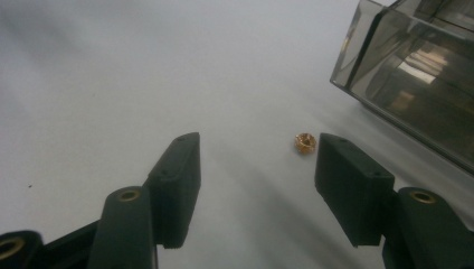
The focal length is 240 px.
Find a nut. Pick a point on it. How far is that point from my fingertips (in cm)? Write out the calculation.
Where the fingertips would meet: pixel (255, 148), depth ≈ 11.2 cm
Nut: pixel (305, 141), depth ≈ 15.3 cm
Ahead = object depth - fingertip depth = 15.3 - 11.2 = 4.1 cm
Right of the fingertips ≈ 3.5 cm
Down from the fingertips ≈ -0.2 cm
Straight-line distance = sqrt(ahead^2 + right^2 + down^2) = sqrt(4.1^2 + 3.5^2 + (-0.2)^2) = 5.4 cm
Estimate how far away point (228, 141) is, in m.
0.16
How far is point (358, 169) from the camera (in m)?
0.07
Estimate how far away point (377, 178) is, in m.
0.07
